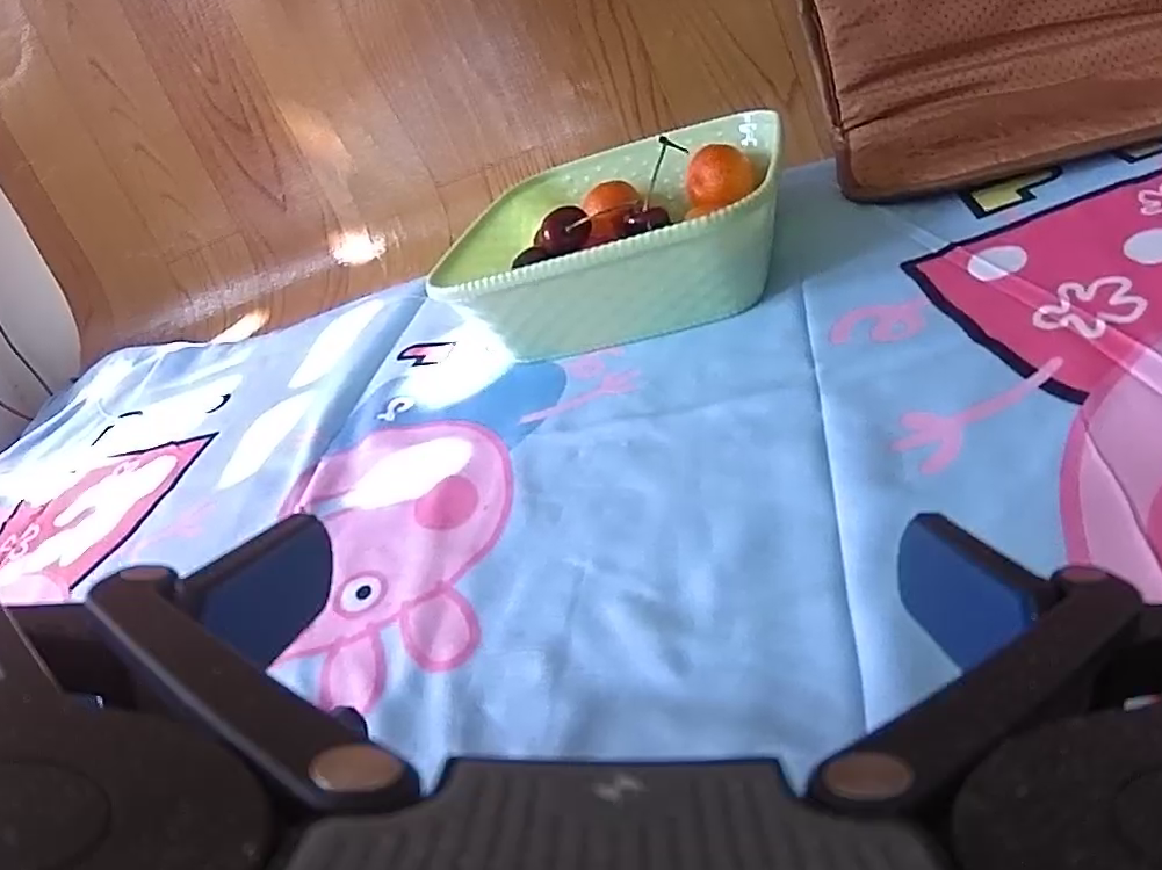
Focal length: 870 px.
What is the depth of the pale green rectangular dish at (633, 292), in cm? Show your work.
Physical span ≈ 16.1 cm
Edge pixels: (433, 298), (775, 202)
Span in pixels = √((775 - 433)² + (298 - 202)²) = 355 px
Depth = focal length · physical span / span in pixels = 870 · 16.1 / 355 = 39.5 cm
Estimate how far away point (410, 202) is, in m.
0.632
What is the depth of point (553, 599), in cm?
26.8
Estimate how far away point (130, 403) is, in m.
0.595
